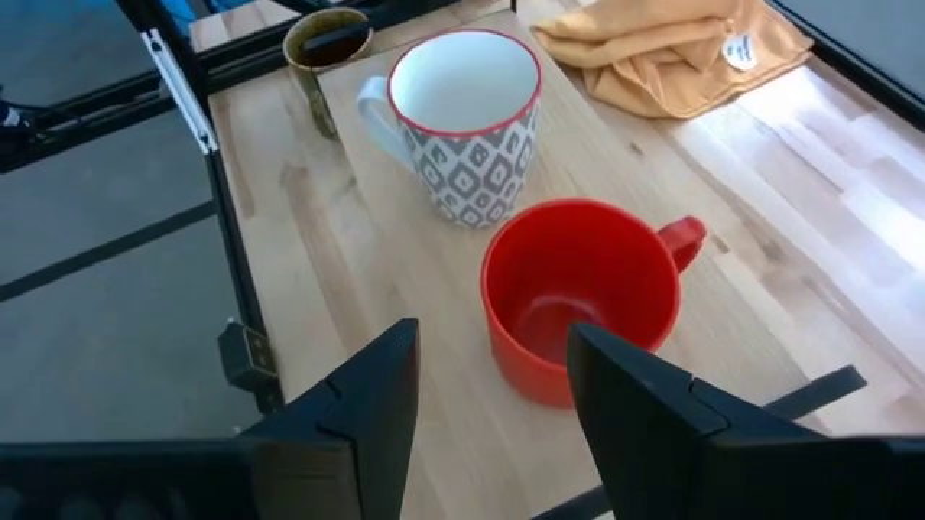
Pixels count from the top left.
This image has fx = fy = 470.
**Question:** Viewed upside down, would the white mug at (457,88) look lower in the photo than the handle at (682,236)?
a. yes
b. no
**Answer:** a

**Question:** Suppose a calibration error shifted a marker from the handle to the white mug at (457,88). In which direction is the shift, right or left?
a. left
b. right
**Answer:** a

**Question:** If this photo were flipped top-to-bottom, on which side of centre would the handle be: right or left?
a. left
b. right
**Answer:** b

